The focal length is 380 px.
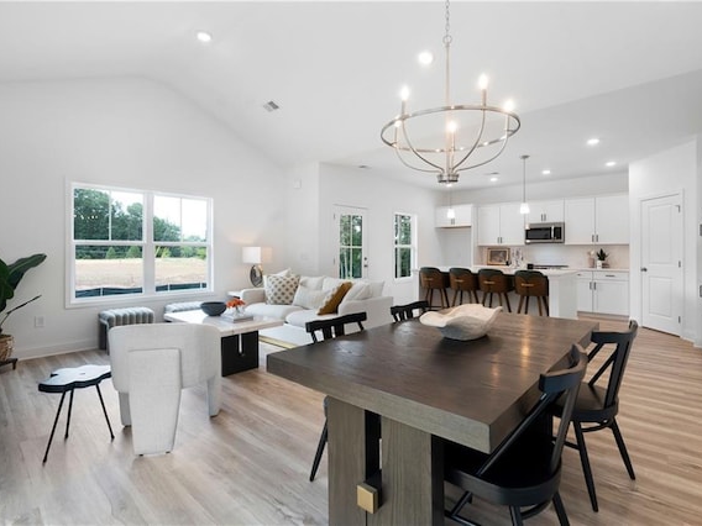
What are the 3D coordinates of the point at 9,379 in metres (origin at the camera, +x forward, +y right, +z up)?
(3.76, -3.28, -1.12)

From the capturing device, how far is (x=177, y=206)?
18.9ft

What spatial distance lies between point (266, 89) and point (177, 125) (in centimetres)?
156

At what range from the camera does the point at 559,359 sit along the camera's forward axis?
1646 millimetres

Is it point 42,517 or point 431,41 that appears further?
point 431,41

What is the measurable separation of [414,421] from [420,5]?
11.3ft

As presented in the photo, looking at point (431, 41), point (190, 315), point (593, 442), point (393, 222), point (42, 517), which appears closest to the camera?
point (42, 517)

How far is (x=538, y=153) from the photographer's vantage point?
5674 mm

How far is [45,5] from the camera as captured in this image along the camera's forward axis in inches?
123

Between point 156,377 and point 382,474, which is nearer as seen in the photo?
point 382,474

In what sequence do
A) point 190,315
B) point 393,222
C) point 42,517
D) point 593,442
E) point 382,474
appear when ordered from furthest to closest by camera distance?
1. point 393,222
2. point 190,315
3. point 593,442
4. point 42,517
5. point 382,474

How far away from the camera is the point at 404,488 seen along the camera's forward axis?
4.44 feet

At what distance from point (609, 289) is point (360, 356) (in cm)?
665

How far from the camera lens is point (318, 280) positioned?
5.45 m

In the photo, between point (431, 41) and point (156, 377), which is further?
point (431, 41)

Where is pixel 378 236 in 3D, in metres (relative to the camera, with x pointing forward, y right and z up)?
(7.55, 0.56, 0.53)

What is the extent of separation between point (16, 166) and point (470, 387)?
5408 mm

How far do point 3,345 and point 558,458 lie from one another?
5.09 metres

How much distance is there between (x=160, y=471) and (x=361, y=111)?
4.27m

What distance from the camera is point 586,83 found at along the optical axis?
11.9ft

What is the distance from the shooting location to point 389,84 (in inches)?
167

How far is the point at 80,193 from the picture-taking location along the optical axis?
4.93 metres

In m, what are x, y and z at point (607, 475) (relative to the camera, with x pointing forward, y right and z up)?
(2.02, 1.39, -1.16)
